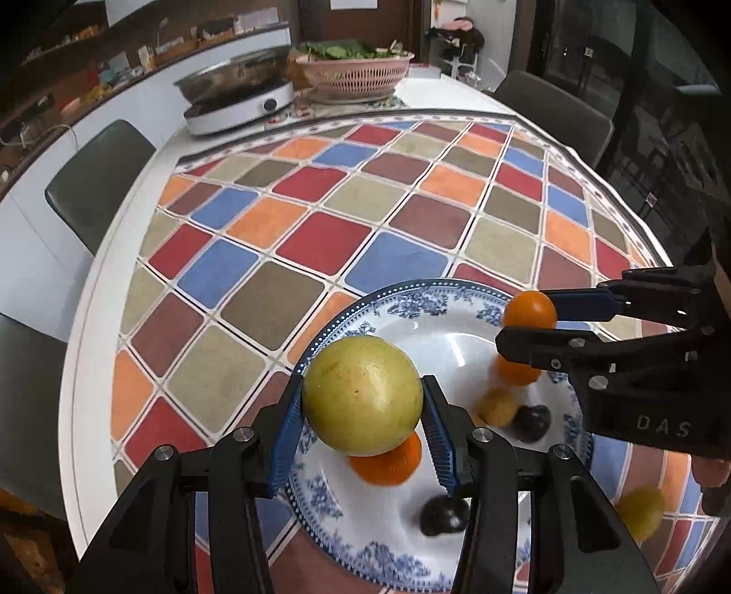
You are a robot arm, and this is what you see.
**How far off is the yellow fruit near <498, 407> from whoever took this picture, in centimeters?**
Somewhere near 14.7 cm.

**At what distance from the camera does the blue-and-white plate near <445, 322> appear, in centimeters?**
I'd say 19.6 cm.

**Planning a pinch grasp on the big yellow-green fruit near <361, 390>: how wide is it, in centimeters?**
I'd estimate 4.3 cm.

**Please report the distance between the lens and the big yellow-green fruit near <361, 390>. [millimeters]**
About 88 mm from the camera.

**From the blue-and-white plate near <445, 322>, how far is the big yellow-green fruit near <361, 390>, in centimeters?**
Around 12.5 cm, point to point.

